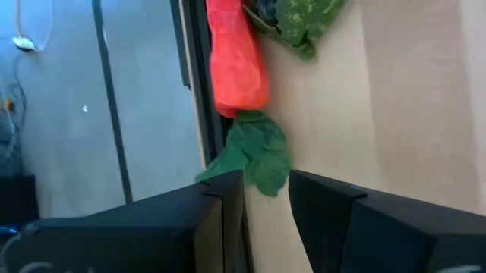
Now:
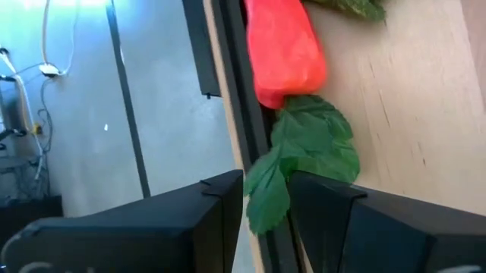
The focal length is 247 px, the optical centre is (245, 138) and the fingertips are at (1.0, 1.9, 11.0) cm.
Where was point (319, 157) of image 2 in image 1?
[260, 158]
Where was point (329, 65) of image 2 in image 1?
[273, 86]
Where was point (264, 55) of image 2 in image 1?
[221, 79]
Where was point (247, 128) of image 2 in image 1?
[209, 128]
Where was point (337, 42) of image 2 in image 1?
[282, 68]
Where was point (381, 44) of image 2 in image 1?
[313, 74]
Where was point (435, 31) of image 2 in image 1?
[347, 71]
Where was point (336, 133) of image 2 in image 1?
[272, 140]
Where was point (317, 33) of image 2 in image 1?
[266, 61]
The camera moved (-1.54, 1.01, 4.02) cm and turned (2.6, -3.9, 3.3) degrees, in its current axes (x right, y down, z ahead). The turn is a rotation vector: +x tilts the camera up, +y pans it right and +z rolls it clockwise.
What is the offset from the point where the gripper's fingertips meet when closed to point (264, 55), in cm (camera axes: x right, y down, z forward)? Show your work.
Match in image 1: (221, 79)
Lens distortion: small
With the camera's turn undone = (221, 79) rotated by (-2.6, 3.9, -3.3) degrees = (235, 92)
Shift in y = 92 - 55 = 37 px
Pixels from centre = 92 - 138 = -46 px
Depth = (focal length * move down - pixels from centre * move ahead) / shift = (247 * 1.01 - (-46) * 4.02) / 37 = (249.47 - (-184.92)) / 37 = 434.39 / 37 = 11.7 cm
Right of the camera = (x - centre x) * depth / focal length = (264 - 245) * 11.7 / 247 = 0.9 cm
Down from the camera = (y - centre y) * depth / focal length = (55 - 138) * 11.7 / 247 = -3.9 cm
Offset = (right, down, depth) - fingertips = (0.9, -3.9, 11.7) - (1.0, 1.9, 11.0) = (-0.1, -5.8, 0.7) cm
If I closed now, would that point be between the fingertips? no
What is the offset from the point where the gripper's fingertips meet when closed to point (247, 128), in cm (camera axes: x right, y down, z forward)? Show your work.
Match in image 1: (209, 128)
Lens distortion: small
With the camera's turn undone = (209, 128) rotated by (-2.6, 3.9, -3.3) degrees = (226, 141)
Shift in x = 226 - 247 = -21 px
Pixels from centre = 226 - 245 = -19 px
Depth = (focal length * move right - pixels from centre * move ahead) / shift = (247 * (-1.54) - (-19) * 4.02) / (-21) = (-380.38 - (-76.38)) / (-21) = -304 / (-21) = 14.5 cm
Right of the camera = (x - centre x) * depth / focal length = (247 - 245) * 14.5 / 247 = 0.1 cm
Down from the camera = (y - centre y) * depth / focal length = (128 - 138) * 14.5 / 247 = -0.6 cm
Offset = (right, down, depth) - fingertips = (0.1, -0.6, 14.5) - (1.0, 1.9, 11.0) = (-0.9, -2.5, 3.5) cm
If I closed now, would that point be between the fingertips? no
